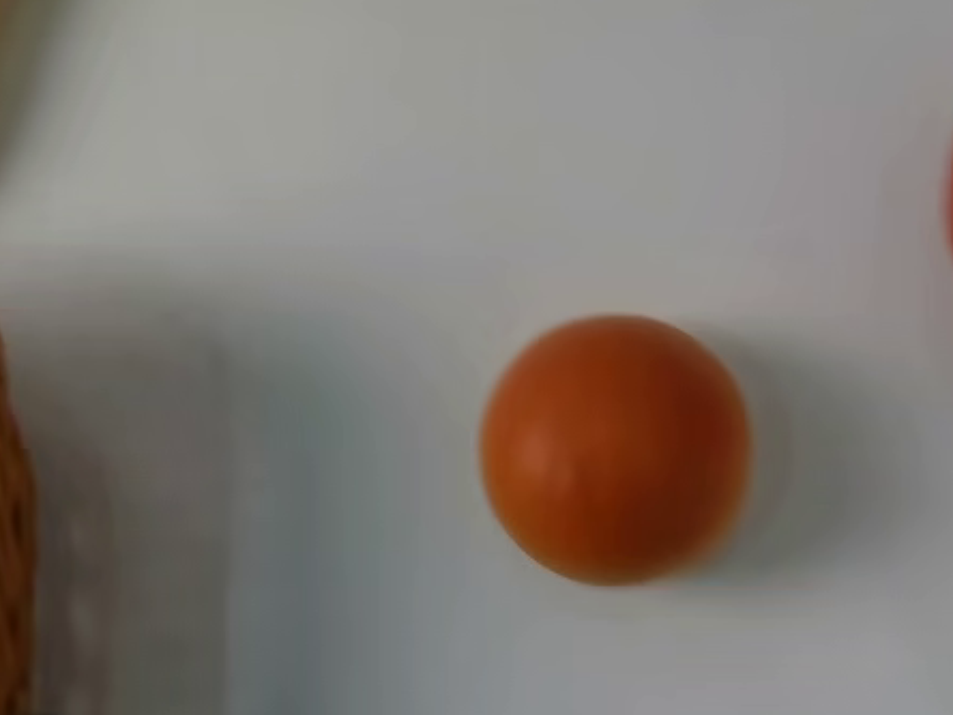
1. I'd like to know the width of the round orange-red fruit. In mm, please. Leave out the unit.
68
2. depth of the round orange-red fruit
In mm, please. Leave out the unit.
315
